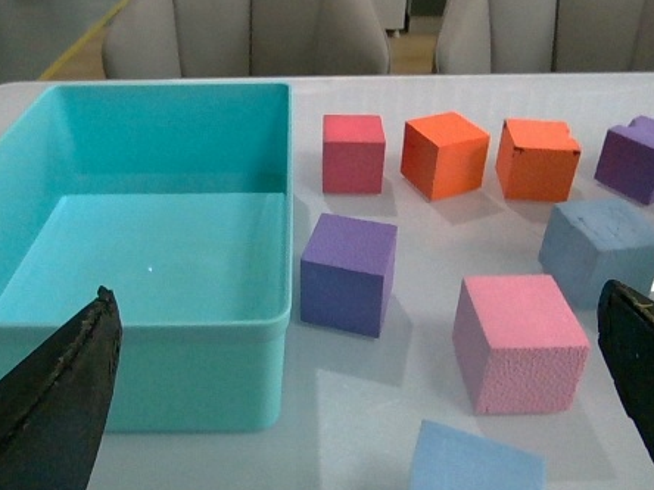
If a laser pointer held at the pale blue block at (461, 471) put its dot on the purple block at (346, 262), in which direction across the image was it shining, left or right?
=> Left
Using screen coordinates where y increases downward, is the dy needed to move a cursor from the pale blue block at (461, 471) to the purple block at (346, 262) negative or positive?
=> Negative
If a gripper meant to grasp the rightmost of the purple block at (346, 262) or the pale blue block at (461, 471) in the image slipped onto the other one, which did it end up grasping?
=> The purple block
